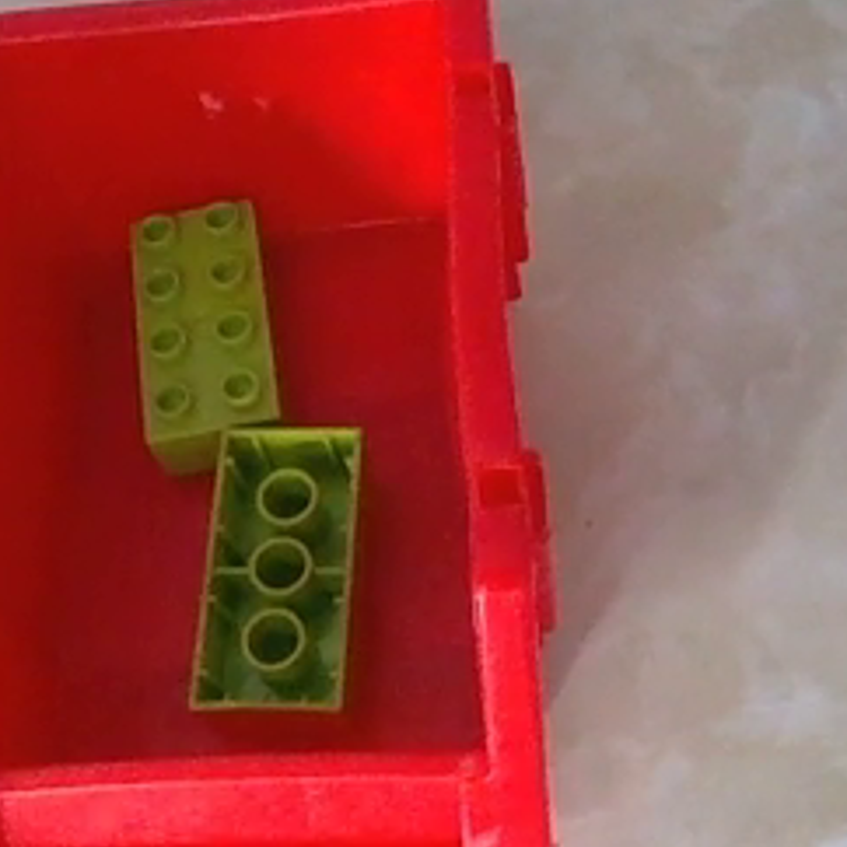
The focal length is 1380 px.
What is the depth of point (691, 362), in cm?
32.8
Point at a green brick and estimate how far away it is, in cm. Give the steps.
Location: (281, 530)
Endpoints: (267, 707), (290, 428)
Apparent span = √((290 − 267)² + (707 − 428)²) = 280 px
True span ≈ 6.1 cm
Distance from the camera = focal length × true span ÷ apparent span = 1380 × 6.1 ÷ 280 = 30.1 cm
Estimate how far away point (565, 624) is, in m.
0.30
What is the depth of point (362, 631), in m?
0.29
